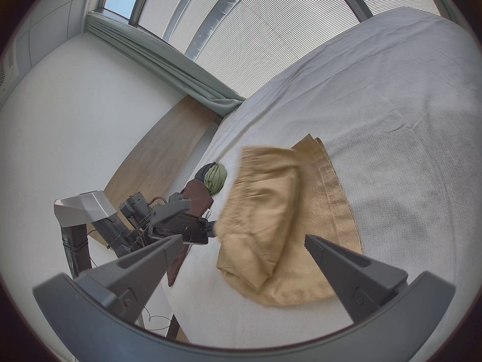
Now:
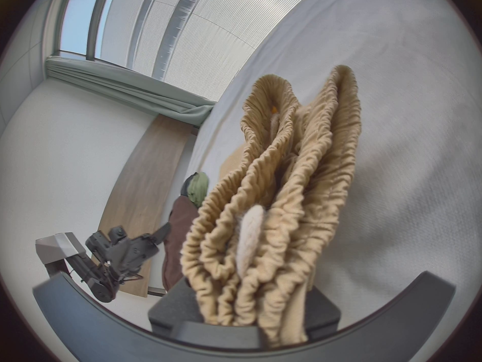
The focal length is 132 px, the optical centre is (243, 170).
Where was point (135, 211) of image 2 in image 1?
[145, 180]
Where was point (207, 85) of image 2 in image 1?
[241, 81]
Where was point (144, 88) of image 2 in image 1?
[180, 67]
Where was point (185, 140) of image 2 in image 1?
[207, 126]
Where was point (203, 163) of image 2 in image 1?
[223, 156]
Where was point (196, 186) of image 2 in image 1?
[214, 176]
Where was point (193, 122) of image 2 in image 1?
[219, 111]
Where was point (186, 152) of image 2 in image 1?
[204, 137]
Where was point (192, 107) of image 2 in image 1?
[221, 97]
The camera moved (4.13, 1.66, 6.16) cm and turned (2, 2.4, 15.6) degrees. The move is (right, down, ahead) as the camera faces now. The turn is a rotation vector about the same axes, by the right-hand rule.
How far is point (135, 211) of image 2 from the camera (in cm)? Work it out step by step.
In image 1: (145, 180)
Lens distortion: too large to triangulate
Depth ≈ 70.0 cm
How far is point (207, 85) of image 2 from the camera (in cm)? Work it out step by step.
In image 1: (241, 81)
Lens distortion: too large to triangulate
Depth ≈ 106.0 cm
